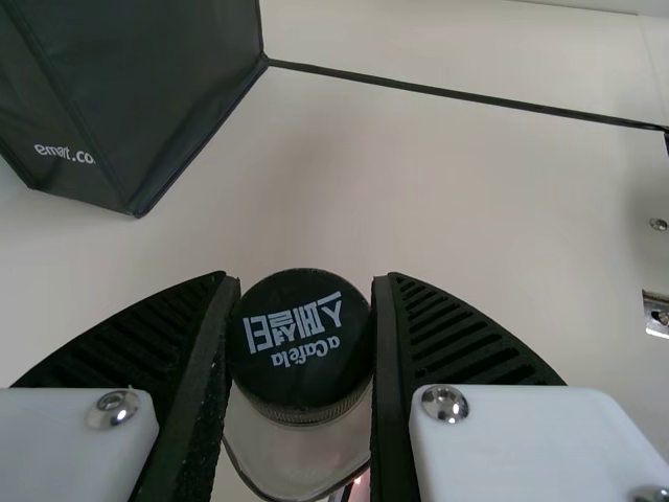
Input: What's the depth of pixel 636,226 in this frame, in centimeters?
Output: Roughly 36.1 cm.
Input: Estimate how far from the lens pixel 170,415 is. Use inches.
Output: It's about 2.9 in away.
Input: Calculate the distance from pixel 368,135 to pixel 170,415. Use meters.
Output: Best guess: 0.401 m.
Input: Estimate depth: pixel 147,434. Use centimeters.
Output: Pixel 147,434 sits about 6.7 cm away.
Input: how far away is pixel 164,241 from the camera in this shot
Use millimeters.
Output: It's about 356 mm away.
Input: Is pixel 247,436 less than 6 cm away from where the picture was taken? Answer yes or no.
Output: No
